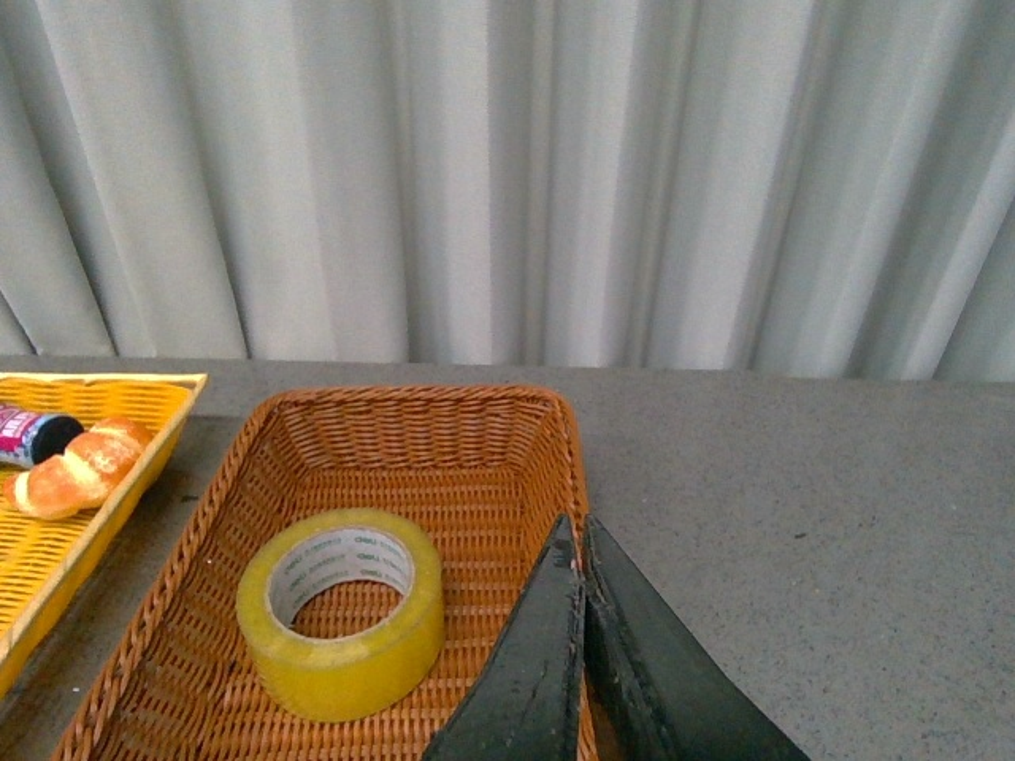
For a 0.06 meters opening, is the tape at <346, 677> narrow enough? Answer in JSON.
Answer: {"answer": false}
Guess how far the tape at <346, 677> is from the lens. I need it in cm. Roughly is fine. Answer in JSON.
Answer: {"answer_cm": 31}
